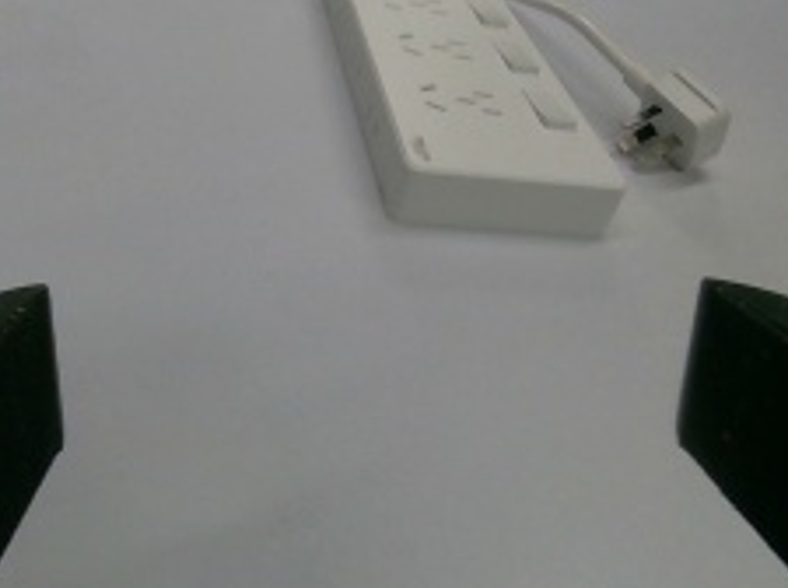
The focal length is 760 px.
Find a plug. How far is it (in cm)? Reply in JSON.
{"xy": [677, 131], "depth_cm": 32.2}
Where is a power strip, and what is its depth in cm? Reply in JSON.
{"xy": [492, 162], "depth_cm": 26.8}
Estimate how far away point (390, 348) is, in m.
0.225
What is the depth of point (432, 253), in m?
0.262
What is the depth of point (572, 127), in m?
0.295
